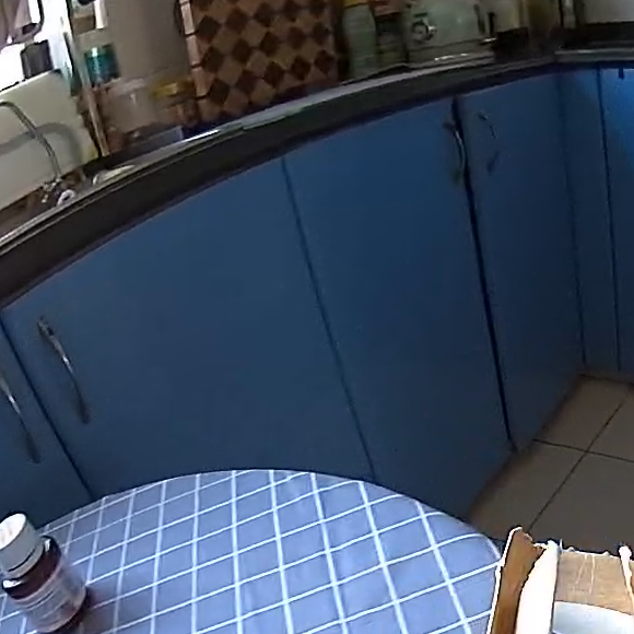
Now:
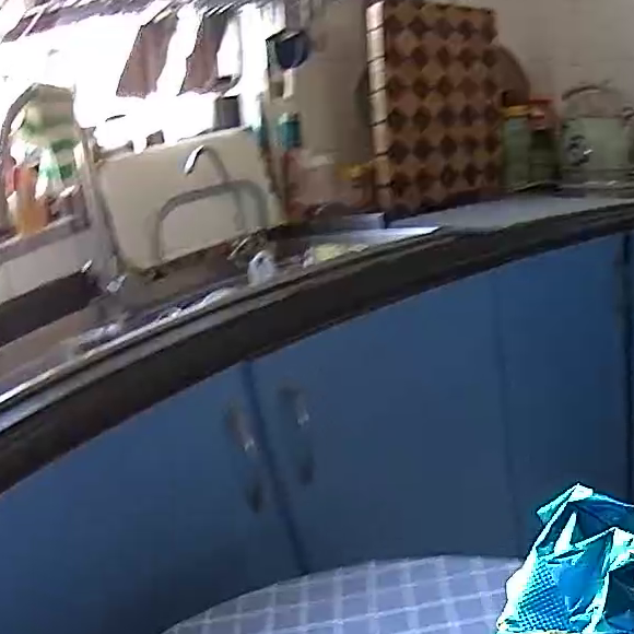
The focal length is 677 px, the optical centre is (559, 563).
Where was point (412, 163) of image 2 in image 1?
[231, 67]
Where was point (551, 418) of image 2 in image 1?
[380, 304]
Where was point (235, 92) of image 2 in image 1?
[41, 38]
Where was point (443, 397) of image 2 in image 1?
[234, 300]
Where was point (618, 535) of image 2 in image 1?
moved
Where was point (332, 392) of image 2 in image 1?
[99, 320]
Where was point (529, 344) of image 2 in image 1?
[339, 229]
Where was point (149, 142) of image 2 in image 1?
out of view
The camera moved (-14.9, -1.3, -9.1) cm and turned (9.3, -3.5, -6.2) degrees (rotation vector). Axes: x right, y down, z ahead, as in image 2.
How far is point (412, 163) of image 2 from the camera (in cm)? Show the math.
Same point in image 1: (231, 67)
Lens distortion: too large to triangulate
Depth ~ 107.9 cm
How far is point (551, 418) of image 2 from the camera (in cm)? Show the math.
Same point in image 1: (380, 304)
Lens distortion: too large to triangulate
Depth ~ 102.4 cm
